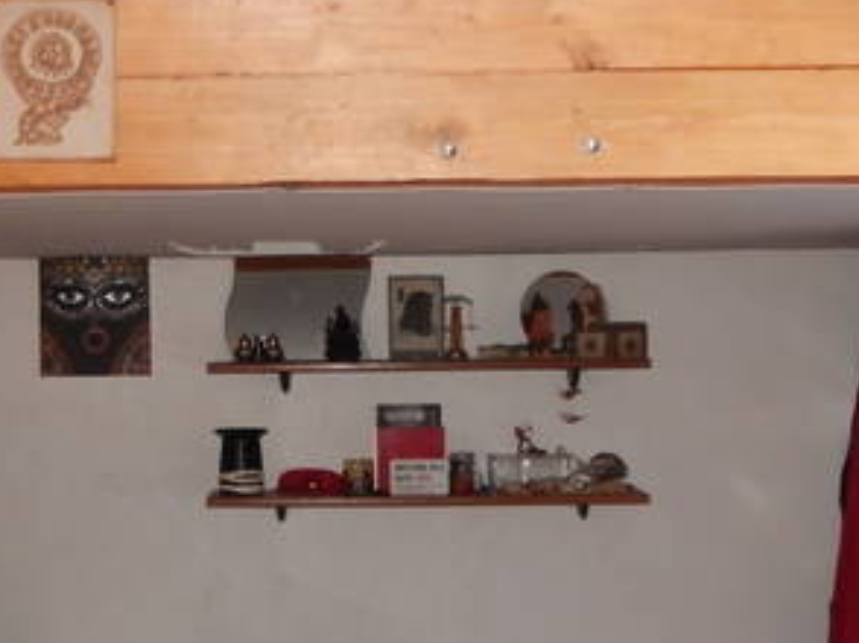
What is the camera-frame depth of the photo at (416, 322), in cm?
362.3
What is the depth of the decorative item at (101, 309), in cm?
369.9
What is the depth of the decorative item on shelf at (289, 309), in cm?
364.8
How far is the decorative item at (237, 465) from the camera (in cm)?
374.8
